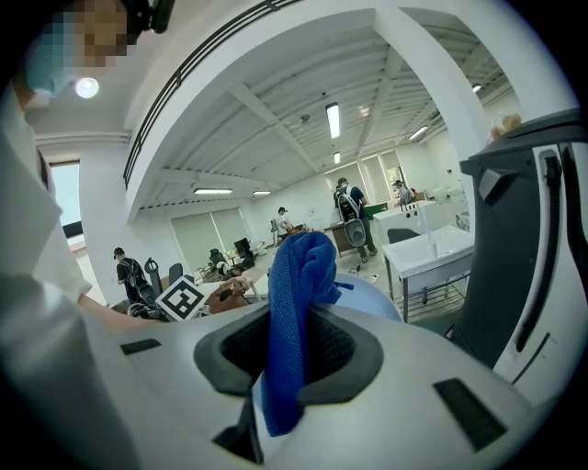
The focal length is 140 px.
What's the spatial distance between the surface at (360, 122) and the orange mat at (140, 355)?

not in this picture

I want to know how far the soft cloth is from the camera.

10 cm

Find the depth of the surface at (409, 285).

69 cm

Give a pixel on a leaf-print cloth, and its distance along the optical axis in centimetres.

no leaf-print cloth in this image

